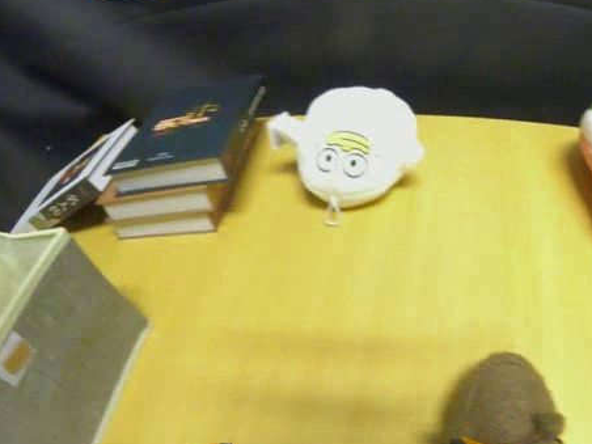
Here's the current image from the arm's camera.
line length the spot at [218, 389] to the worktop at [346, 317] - 151 millimeters
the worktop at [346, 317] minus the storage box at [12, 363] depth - 138 millimeters
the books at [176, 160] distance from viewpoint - 501 millimeters
